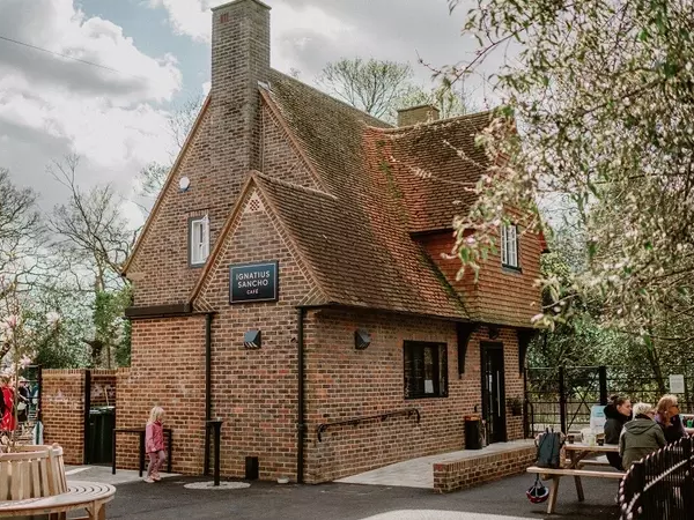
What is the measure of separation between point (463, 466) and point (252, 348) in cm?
420

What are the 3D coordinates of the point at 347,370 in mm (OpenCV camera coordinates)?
(9, 1912, 14410)

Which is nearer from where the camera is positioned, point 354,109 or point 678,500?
point 678,500

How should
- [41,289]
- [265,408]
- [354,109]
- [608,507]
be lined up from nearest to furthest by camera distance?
[608,507] → [265,408] → [354,109] → [41,289]

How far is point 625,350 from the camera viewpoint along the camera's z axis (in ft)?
83.3

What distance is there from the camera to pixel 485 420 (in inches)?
737

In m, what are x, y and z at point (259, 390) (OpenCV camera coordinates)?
(-1.50, 2.23, 14.25)

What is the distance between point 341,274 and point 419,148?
744cm

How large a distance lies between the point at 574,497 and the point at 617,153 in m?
6.76

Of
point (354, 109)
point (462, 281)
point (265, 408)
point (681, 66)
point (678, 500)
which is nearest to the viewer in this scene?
point (681, 66)

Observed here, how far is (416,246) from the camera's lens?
18.2 meters

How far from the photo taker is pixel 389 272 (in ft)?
52.4

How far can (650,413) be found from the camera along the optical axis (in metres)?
10.8

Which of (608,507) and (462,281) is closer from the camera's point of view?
(608,507)

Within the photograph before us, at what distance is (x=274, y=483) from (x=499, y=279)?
7.79 m

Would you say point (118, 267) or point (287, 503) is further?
point (118, 267)

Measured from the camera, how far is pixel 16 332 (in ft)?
24.0

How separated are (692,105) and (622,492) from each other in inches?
110

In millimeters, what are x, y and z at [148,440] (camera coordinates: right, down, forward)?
(-3409, 3110, 14229)

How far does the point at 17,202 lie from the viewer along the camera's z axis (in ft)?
103

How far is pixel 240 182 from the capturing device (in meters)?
16.7

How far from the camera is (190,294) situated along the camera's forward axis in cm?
1605

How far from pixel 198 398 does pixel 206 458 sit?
1089mm
